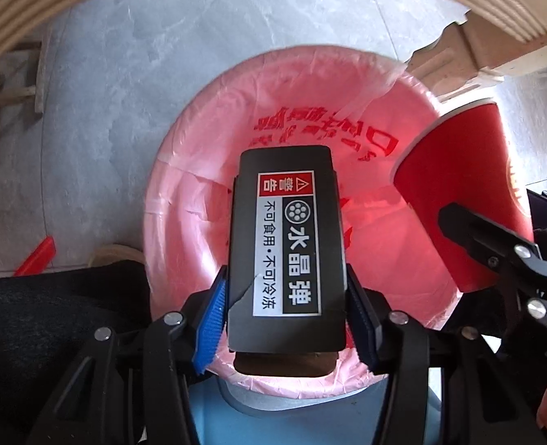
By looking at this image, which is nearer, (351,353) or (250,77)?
(250,77)

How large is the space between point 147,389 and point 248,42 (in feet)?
1.68

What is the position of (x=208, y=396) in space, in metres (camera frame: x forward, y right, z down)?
(0.245, -0.081, 0.212)

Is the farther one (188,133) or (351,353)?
(351,353)

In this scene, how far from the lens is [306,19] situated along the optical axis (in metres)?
0.40

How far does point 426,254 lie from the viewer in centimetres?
21.8

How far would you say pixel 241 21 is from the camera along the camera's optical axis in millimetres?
380

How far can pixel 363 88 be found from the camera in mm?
164

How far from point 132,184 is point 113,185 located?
41mm

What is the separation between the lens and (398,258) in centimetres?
25.6

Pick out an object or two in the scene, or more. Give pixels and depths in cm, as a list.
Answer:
- pink bag (190,175): 16.0 cm
- black box (285,244): 10.8 cm
- cup (463,191): 9.4 cm
- grey tiled floor (132,68): 35.7 cm

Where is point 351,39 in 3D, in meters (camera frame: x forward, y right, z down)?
(0.416, 0.163, -0.394)

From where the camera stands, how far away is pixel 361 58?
14.0cm

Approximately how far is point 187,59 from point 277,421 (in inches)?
22.28

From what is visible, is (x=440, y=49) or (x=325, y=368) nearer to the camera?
(x=325, y=368)

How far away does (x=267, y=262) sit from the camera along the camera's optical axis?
0.346 ft

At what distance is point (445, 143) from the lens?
9.9 centimetres

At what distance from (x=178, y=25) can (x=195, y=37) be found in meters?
0.06
